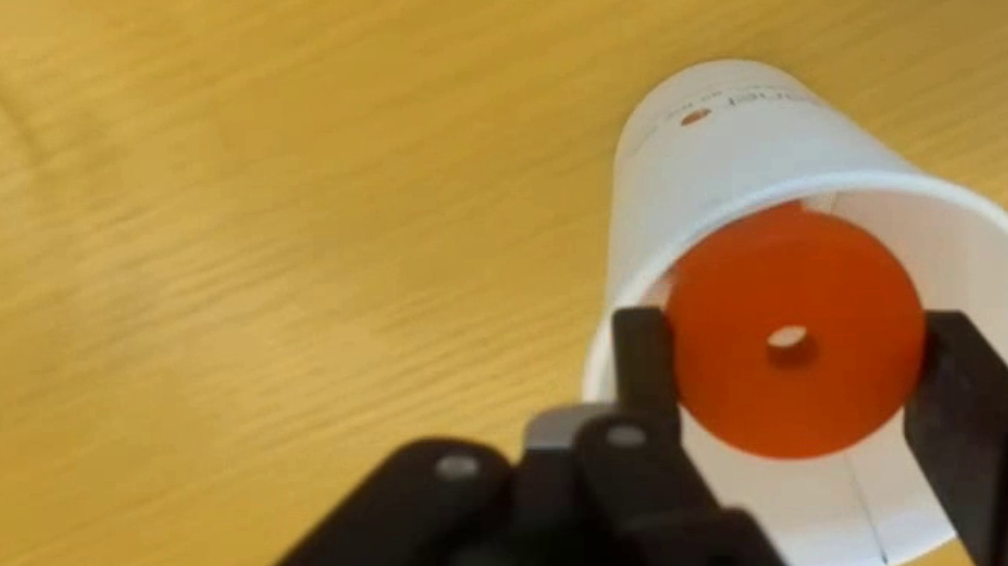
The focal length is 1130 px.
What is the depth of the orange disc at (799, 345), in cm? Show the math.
Actual size ~ 3.7 cm
Endpoints: (768, 209), (825, 454)
Size in the image = sqrt((825 - 768)**2 + (454 - 209)**2) = 252 px
Depth = focal length * actual size / size in the image = 1130 * 3.7 / 252 = 16.6 cm
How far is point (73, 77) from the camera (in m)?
0.280
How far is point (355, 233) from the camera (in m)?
0.304
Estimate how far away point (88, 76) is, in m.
0.280
